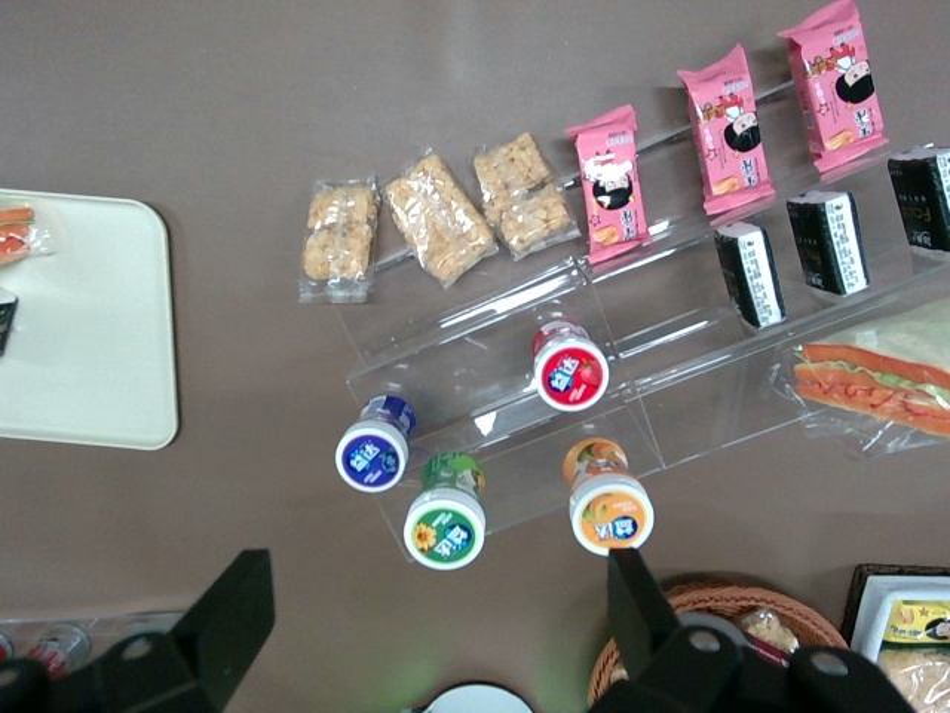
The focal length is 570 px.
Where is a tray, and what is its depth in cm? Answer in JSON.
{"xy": [86, 364], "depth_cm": 60.6}
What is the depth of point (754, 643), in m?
0.607
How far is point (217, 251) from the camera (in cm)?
57.4
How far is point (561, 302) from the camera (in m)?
0.571
